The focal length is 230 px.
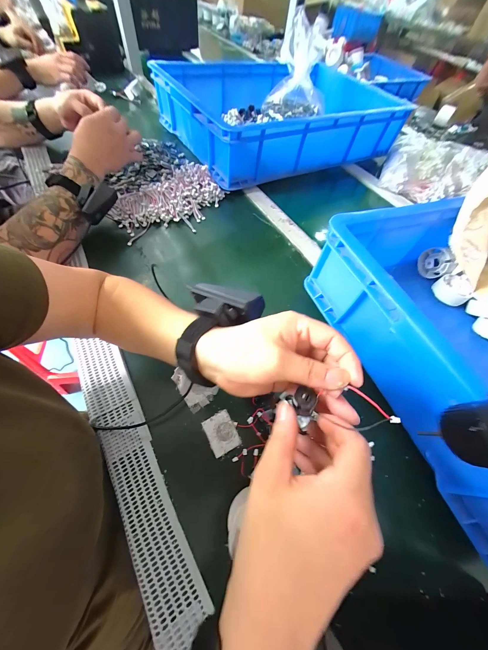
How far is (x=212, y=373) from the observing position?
7.55 inches

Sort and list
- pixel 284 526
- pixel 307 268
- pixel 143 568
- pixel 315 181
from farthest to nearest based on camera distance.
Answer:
pixel 315 181
pixel 307 268
pixel 143 568
pixel 284 526

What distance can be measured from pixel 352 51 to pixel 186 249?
1.075m

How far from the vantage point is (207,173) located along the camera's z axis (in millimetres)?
517

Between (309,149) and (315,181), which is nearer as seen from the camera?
(309,149)

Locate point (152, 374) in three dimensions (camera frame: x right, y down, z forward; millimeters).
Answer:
(-138, 75, 345)

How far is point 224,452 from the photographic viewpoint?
0.285 metres

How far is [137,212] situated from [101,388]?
0.364 metres

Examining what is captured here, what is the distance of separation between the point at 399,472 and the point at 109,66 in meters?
1.467

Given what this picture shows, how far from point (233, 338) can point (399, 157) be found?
739mm

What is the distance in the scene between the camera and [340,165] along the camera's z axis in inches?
25.25

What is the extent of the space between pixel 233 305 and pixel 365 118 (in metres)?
0.658

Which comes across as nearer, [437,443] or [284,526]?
[284,526]

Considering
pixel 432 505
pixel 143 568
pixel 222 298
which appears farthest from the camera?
pixel 432 505

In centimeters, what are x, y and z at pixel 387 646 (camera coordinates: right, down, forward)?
(11.0, 24.6, 17.6)

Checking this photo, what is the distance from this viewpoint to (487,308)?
14.25 inches

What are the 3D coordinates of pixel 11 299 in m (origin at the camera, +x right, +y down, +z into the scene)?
(-0.189, -0.021, 0.186)

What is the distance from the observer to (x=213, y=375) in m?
0.193

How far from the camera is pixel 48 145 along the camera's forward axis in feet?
1.987

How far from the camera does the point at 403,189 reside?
1.908 ft

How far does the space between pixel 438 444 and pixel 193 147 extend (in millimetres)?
772

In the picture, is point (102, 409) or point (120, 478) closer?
point (120, 478)

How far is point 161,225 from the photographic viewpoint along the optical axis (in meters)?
0.475
